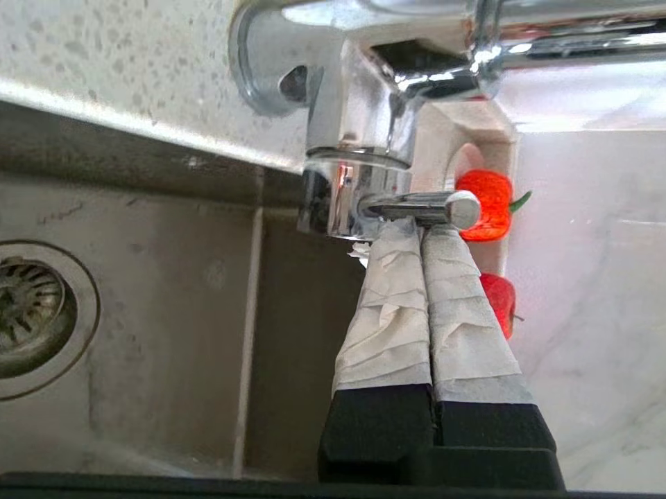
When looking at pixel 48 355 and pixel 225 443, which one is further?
pixel 225 443

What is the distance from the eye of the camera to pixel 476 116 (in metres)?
0.449

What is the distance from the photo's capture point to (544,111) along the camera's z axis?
450 millimetres

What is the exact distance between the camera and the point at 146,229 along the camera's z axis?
43.7 centimetres

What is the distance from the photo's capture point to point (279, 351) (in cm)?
57.9

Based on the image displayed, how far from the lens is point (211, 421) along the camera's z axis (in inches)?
20.90

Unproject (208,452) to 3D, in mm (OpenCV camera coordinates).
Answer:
(-142, 235, 530)

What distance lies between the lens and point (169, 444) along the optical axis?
485 millimetres

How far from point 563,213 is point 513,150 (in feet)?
0.312

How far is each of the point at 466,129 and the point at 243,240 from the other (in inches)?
11.26

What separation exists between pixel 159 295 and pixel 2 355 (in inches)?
5.14

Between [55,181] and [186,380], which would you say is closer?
[55,181]

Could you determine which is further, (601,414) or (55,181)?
(601,414)

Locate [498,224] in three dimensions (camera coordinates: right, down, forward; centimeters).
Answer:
(17.7, -2.6, 46.7)

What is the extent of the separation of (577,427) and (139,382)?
473mm

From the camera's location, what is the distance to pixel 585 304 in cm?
48.2

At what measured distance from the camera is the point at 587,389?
48.2 centimetres

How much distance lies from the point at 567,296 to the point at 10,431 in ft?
1.753

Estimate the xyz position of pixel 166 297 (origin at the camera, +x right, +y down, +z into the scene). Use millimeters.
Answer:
(-165, 48, 465)

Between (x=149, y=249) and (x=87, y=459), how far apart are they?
193mm

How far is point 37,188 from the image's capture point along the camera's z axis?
1.173 feet
